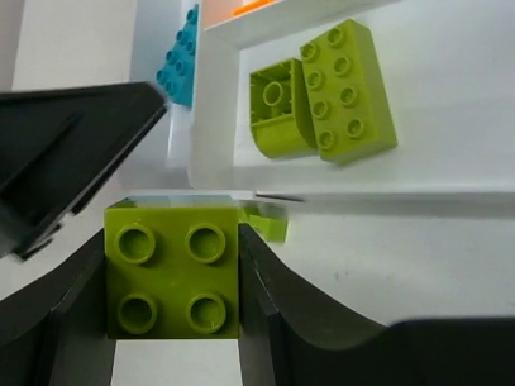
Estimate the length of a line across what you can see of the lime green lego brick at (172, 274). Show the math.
Actual span ~ 3.0 cm
Edges: (172, 208), (172, 337)
Span in pixels = 337 - 208 = 129 px
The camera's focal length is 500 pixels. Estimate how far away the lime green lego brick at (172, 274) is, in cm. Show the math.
Distance from the camera = focal length * actual span / span in pixels = 500 * 3.0 / 129 = 11.6 cm
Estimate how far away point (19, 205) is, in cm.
20.4
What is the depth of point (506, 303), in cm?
19.3
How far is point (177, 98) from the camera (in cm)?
34.5
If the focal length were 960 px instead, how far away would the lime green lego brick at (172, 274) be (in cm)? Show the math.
Distance from the camera = focal length * actual span / span in pixels = 960 * 3.0 / 129 = 22.3 cm
